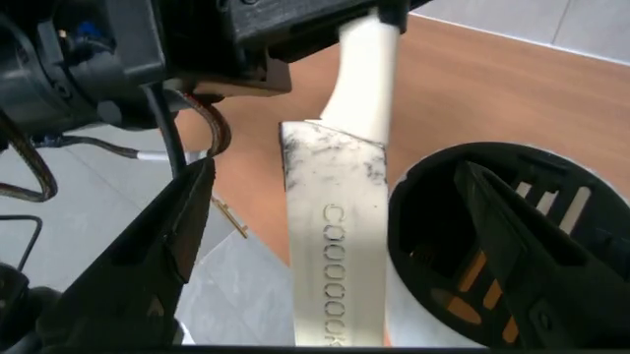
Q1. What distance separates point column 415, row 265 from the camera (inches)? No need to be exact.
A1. 8 in

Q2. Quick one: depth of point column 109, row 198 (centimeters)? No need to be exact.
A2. 106 cm

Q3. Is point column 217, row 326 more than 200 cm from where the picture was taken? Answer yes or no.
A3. no

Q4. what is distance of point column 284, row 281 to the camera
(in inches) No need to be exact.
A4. 51 in

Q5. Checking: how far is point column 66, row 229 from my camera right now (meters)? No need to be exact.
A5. 1.04 m

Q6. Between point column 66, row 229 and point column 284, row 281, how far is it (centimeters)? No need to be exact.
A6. 77 cm

